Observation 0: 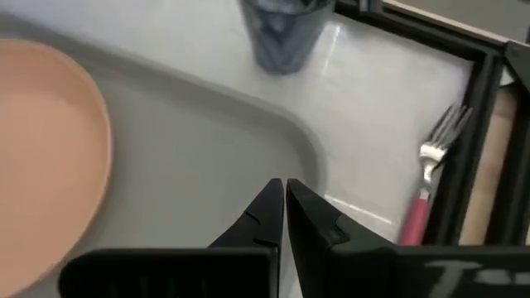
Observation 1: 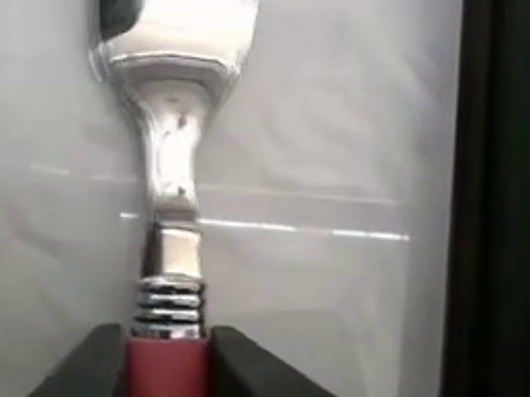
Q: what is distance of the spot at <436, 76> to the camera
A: 12 centimetres or so.
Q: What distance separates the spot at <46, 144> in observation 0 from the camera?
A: I'd say 27 centimetres.
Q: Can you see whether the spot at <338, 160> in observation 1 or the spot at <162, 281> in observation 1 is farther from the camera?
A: The spot at <338, 160> in observation 1 is further away.
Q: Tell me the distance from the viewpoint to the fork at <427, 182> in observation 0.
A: 26 centimetres, roughly.
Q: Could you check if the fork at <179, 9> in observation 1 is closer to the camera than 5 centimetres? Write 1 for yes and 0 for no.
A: 0
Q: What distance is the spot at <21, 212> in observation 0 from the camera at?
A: About 26 centimetres from the camera.
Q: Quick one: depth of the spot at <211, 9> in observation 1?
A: That's 11 centimetres.
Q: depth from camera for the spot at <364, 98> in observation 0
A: I'd estimate 28 centimetres.
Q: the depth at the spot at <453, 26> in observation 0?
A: It's roughly 29 centimetres from the lens.
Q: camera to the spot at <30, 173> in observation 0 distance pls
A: Somewhere near 27 centimetres.
